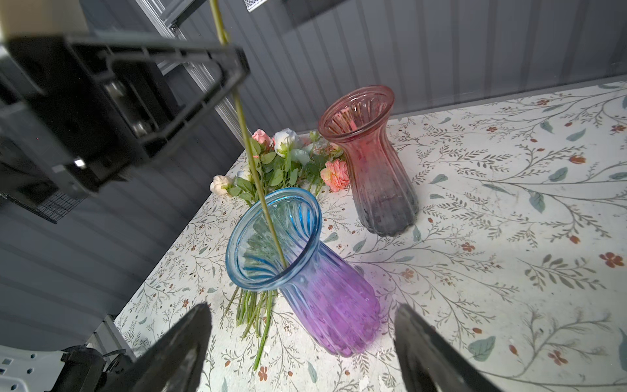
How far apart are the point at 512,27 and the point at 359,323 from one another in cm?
55.3

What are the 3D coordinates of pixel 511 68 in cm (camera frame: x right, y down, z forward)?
(42.8, -23.4, 44.6)

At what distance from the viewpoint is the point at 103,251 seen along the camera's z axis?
631mm

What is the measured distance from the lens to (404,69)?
0.532 meters

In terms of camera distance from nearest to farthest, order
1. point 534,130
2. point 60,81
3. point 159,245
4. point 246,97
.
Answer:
1. point 60,81
2. point 534,130
3. point 159,245
4. point 246,97

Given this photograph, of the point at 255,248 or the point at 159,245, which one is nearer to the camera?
the point at 255,248

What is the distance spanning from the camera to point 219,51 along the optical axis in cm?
11.6

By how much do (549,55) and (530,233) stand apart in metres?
0.350

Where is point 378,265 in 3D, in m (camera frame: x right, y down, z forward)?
(0.126, 0.115, 0.361)

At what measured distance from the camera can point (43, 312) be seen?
0.543 m

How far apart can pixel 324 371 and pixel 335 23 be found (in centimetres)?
65.0

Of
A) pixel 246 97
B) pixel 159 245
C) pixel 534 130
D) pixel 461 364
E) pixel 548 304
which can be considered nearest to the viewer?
pixel 461 364

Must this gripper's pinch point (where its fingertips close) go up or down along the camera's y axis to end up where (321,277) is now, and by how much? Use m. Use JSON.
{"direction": "down", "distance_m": 0.030}

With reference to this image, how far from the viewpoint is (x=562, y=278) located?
0.252 meters

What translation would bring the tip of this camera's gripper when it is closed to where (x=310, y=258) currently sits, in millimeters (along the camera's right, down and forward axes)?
(8, 0, 79)

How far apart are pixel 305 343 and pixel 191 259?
0.420 meters

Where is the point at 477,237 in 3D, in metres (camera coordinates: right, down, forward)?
(0.255, 0.063, 0.318)

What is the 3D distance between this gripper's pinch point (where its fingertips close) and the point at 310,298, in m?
0.136

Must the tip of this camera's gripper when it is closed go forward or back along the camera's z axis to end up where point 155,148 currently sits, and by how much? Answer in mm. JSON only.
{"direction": "forward", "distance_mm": 37}

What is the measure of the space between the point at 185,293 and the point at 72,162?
523 millimetres

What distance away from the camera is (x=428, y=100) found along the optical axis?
1.841ft

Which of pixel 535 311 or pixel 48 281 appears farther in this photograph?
pixel 48 281

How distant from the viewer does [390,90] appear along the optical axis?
26.8 cm

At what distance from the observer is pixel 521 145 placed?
37.4 cm

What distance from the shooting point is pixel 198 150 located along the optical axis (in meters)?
0.840

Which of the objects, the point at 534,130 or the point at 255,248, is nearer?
the point at 255,248

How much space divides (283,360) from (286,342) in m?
0.023
